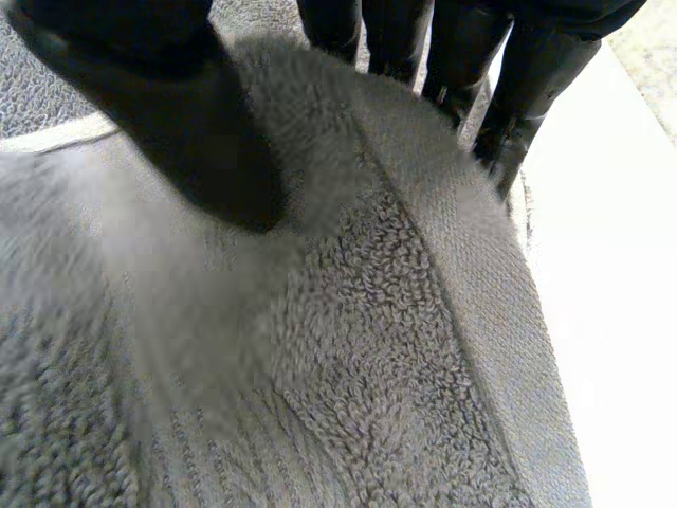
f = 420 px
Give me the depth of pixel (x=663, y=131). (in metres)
In camera coordinates, pixel (x=663, y=131) has a depth of 0.541 m.
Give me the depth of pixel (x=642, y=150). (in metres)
In camera coordinates, pixel (x=642, y=150) has a depth of 0.473 m.
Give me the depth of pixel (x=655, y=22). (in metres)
In camera coordinates, pixel (x=655, y=22) has a depth of 0.579 m.
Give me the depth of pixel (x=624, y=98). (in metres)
In camera coordinates, pixel (x=624, y=98) has a depth of 0.522 m.
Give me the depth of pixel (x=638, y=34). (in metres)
In camera coordinates, pixel (x=638, y=34) has a depth of 0.595 m.
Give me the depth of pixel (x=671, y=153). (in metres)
In camera coordinates, pixel (x=671, y=153) has a depth of 0.513 m.
